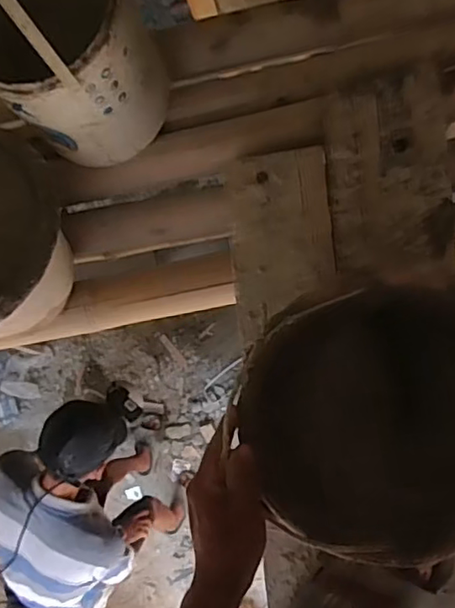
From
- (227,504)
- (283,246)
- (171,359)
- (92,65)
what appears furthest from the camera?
(171,359)

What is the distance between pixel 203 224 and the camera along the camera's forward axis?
2.548ft

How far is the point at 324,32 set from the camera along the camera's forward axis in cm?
79.4

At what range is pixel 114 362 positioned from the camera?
290.4 cm

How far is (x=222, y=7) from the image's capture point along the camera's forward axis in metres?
1.211

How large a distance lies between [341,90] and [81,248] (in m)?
0.370

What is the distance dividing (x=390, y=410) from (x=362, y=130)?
12.46 inches

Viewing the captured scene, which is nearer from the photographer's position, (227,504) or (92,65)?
(227,504)

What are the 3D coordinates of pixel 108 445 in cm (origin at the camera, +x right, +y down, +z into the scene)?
(-29.1, 35.1, 142.5)

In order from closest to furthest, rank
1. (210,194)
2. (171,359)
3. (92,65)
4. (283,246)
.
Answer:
(92,65), (283,246), (210,194), (171,359)

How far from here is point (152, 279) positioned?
816 millimetres

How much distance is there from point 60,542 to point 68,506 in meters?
0.094

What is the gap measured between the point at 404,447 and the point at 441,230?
0.248 m

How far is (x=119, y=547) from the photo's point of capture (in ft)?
4.829

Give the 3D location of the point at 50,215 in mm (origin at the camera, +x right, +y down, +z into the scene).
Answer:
(-182, -88, 630)

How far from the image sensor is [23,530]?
4.863 feet

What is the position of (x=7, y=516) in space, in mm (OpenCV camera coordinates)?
(-574, 559, 1499)

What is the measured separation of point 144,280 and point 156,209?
0.101 m

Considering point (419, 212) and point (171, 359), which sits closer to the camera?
point (419, 212)

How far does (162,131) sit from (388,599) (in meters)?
0.608

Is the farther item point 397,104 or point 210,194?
point 210,194

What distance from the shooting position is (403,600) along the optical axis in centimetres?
57.5

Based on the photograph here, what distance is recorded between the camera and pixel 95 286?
31.08 inches
